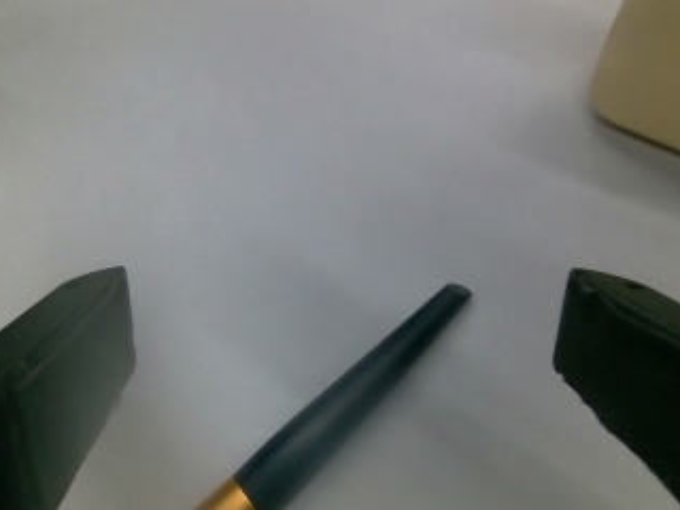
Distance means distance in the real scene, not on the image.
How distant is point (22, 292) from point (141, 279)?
2.14 inches

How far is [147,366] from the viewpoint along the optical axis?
6.48 inches

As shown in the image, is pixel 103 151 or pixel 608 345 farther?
pixel 103 151

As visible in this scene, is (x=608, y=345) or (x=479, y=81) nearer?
(x=608, y=345)

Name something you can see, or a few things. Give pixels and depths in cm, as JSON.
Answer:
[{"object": "handle", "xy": [362, 387], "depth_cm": 14.4}]

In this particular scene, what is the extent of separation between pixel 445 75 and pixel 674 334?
7.52 inches

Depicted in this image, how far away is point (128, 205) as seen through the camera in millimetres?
206

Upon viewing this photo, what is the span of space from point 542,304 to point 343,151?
10.4 cm

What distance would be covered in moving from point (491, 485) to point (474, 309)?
0.056m

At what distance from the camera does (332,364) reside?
6.29 inches

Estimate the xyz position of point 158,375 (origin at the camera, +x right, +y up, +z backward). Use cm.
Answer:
(-6.6, -4.4, -16.3)

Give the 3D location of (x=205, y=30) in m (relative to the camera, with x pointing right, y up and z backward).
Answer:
(-0.081, 0.135, -0.270)

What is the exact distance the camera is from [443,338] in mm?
161

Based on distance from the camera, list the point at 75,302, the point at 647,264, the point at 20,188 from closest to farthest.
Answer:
1. the point at 75,302
2. the point at 647,264
3. the point at 20,188

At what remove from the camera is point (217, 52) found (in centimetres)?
25.8

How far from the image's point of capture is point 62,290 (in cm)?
7.8

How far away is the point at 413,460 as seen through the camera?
0.468ft

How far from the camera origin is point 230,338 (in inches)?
6.60
